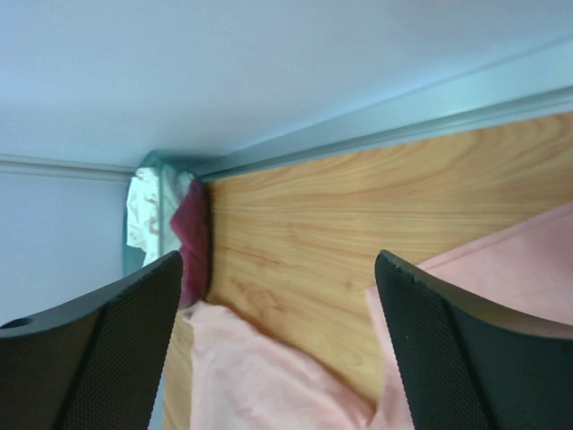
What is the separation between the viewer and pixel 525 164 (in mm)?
158

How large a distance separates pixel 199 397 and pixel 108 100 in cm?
44.6

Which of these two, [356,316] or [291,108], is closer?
[356,316]

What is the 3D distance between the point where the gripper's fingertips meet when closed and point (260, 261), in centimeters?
22.9

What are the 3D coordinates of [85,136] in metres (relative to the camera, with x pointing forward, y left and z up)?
(0.411, 0.235, 0.092)

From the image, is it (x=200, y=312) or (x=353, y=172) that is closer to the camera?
(x=353, y=172)

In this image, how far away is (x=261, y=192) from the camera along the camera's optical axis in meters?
0.377

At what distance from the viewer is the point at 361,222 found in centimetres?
24.7

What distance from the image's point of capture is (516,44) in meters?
0.154

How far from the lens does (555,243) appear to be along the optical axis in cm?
14.4

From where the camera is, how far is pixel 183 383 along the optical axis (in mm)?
599

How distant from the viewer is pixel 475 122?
18.1 centimetres

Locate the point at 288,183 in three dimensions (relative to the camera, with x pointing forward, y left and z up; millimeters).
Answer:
(332, -6, 29)

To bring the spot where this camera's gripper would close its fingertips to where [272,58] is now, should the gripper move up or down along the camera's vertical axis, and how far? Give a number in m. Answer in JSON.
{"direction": "up", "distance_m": 0.103}

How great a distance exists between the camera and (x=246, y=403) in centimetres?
38.6

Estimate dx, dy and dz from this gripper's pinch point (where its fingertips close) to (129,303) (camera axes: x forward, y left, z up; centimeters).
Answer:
(-5.2, 4.2, -0.5)

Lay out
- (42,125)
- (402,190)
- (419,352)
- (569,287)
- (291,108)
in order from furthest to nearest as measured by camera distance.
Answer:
(42,125) > (291,108) > (402,190) > (569,287) > (419,352)

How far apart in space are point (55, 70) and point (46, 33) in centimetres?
5.1

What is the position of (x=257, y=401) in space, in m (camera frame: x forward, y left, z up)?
(0.366, 0.027, -0.200)

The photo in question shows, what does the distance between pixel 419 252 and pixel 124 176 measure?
0.665 meters

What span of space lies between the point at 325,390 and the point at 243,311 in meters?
0.158

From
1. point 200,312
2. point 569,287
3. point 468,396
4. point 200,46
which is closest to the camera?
point 468,396

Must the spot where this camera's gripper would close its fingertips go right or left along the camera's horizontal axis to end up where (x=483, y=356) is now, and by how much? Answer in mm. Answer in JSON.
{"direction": "right", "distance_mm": 43}

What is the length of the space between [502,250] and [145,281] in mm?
157

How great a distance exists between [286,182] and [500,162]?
0.195 m

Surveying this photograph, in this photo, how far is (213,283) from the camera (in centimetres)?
48.9

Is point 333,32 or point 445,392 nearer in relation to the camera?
point 445,392
